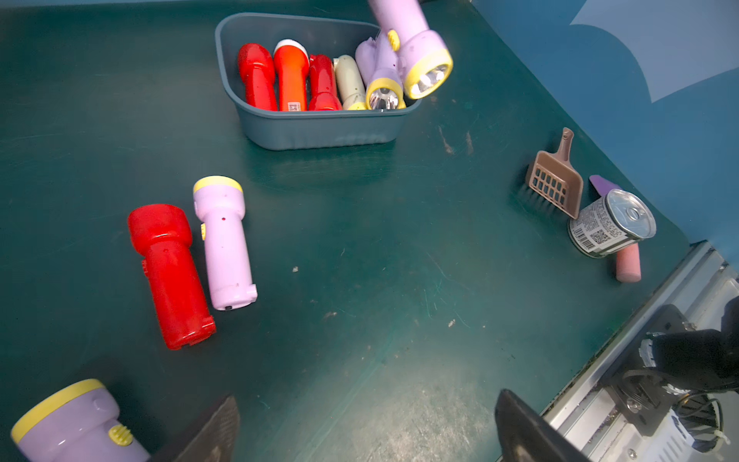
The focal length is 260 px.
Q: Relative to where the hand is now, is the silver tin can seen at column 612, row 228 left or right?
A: My answer: right.
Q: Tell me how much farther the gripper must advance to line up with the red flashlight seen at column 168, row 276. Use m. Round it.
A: Close to 0.12 meters.
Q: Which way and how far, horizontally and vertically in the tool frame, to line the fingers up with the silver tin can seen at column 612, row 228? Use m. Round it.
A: You'd move 0.32 meters right and 0.05 meters down.
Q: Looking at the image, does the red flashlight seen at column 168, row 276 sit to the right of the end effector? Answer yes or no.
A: No
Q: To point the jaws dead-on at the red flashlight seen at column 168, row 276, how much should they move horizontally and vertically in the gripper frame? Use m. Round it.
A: Move 0.16 meters left and 0.03 meters down.
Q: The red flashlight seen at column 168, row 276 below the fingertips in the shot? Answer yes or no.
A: No.
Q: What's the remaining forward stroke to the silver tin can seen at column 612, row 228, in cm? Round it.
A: Looks like 25 centimeters.
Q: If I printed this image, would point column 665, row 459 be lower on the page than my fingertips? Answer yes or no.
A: Yes.
